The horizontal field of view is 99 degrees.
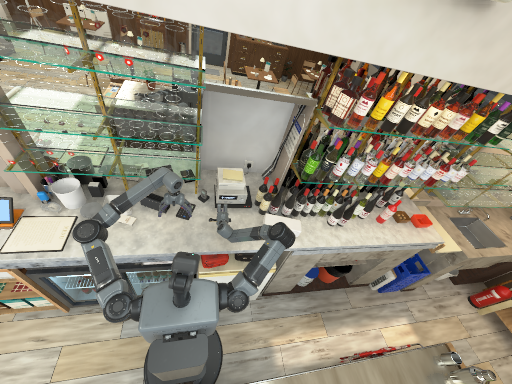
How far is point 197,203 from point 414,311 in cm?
294.1

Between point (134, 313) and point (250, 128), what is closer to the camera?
point (134, 313)

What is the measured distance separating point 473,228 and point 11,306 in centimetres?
475.4

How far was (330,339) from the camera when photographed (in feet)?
7.514

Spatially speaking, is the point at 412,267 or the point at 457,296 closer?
the point at 412,267

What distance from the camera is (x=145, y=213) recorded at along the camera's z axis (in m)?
1.581

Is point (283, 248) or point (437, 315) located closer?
point (283, 248)

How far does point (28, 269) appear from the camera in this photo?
4.597 ft

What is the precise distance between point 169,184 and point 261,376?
194.7 centimetres

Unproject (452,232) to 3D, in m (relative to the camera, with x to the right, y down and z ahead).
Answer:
(2.113, 0.435, 2.368)

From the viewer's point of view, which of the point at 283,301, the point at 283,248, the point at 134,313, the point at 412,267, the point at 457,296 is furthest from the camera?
the point at 457,296

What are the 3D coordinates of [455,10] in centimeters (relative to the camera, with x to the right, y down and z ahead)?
(65.8, -59.9, 72.6)

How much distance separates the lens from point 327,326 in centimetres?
237.0

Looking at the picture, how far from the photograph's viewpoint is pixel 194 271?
774 mm

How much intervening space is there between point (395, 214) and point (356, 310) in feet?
4.129

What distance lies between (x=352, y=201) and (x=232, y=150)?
1.171 meters

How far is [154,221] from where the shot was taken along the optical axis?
5.097 ft

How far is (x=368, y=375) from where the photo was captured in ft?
3.932

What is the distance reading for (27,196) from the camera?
1.474 metres

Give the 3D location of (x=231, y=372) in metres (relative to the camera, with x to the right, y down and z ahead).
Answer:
(-0.216, 1.589, 1.938)

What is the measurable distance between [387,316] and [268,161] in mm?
2320

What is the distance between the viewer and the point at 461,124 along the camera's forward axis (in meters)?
1.428

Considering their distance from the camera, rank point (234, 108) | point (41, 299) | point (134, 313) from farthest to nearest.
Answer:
1. point (41, 299)
2. point (234, 108)
3. point (134, 313)
